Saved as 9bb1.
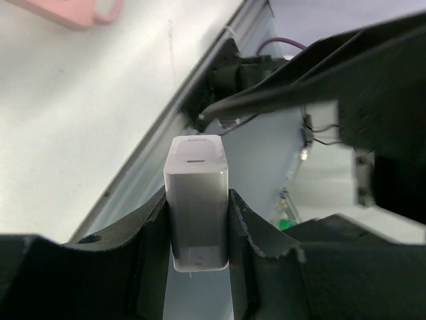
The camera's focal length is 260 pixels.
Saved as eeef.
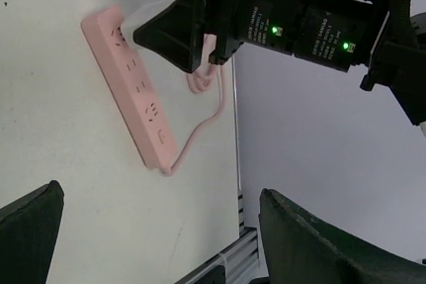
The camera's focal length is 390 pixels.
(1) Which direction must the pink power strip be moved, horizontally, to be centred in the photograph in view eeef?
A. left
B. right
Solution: B.
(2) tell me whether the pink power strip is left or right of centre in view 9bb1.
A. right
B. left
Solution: B.
